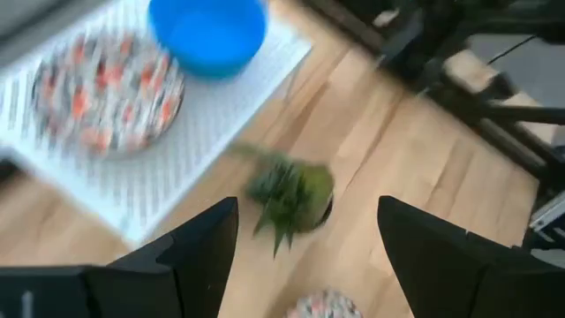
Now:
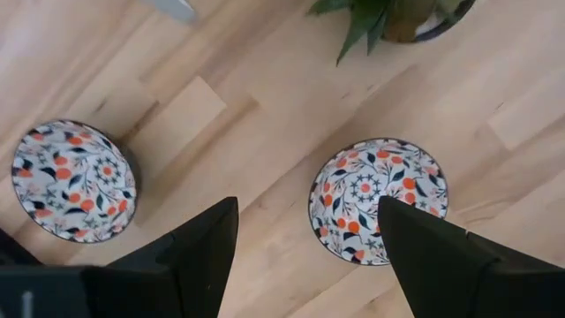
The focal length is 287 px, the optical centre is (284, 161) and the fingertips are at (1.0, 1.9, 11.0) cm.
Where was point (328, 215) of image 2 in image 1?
out of view
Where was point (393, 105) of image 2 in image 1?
[312, 267]
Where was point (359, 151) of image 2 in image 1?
[300, 306]
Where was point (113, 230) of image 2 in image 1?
out of view
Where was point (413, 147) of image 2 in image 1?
[332, 293]
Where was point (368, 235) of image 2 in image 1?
out of view
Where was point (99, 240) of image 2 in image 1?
out of view
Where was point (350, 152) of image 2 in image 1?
[295, 308]
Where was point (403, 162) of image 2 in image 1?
[330, 305]
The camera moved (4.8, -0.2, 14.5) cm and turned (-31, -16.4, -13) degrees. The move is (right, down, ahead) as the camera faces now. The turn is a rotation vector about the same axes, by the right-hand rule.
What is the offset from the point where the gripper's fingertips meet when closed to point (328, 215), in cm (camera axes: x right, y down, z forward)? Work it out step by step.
Match in image 1: out of view, so can't triangulate
Depth by eye ≈ 28.6 cm
Right of the camera = (x − centre x) × depth ÷ focal length = (328 − 284) × 28.6 ÷ 287 = 4.4 cm
Down from the camera = (y − centre y) × depth ÷ focal length = (215 − 161) × 28.6 ÷ 287 = 5.4 cm
From the fingertips = (right, down, depth) − fingertips = (4.4, 5.4, 28.6) − (1.0, 1.9, 11.0) = (3.4, 3.5, 17.6) cm
If I closed now, would that point be between the fingertips? no
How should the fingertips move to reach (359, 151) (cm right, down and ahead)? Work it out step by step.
Match in image 1: (300, 306)
Lens distortion: small
Corrected for the turn = (300, 306) rotated by (31, 16.4, 13) degrees = (366, 152)
Shift in x = 366 − 359 = 7 px, too small to triangulate
Depth by eye ≈ 27.1 cm
Right of the camera = (x − centre x) × depth ÷ focal length = (359 − 284) × 27.1 ÷ 287 = 7.1 cm
Down from the camera = (y − centre y) × depth ÷ focal length = (151 − 161) × 27.1 ÷ 287 = -0.9 cm
From the fingertips = (right, down, depth) − fingertips = (7.1, -0.9, 27.1) − (1.0, 1.9, 11.0) = (6.1, -2.8, 16.1) cm
If I closed now, would that point be between the fingertips? no
